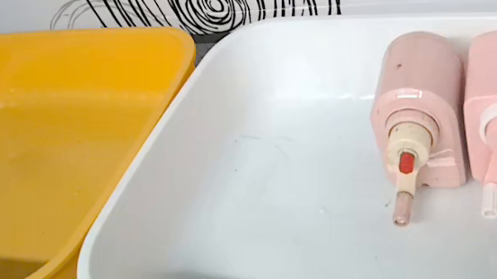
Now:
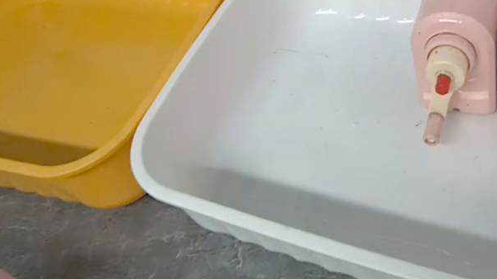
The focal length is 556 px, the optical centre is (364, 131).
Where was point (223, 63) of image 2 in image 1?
[179, 159]
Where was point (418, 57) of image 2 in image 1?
[379, 136]
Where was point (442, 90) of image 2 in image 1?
[406, 168]
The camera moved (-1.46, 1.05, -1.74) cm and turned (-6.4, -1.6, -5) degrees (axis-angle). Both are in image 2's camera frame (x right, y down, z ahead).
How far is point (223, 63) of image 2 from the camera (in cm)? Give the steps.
In image 1: (179, 159)
Lens distortion: small, but non-square pixels can throw off triangulation
Depth ≈ 42.8 cm
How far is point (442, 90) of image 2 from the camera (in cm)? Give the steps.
In image 1: (406, 168)
Lens distortion: small
Corrected for the turn = (406, 168) rotated by (6.4, 1.6, 5) degrees = (421, 110)
Shift in x = 421 - 442 = -21 px
Pixels from centre = 421 - 364 = 57 px
Depth = (focal length × move right - pixels from centre × move ahead) / shift = (556 × (-1.46) - 57 × (-1.74)) / (-21) = (-811.76 - (-99.18)) / (-21) = -712.58 / (-21) = 33.9 cm
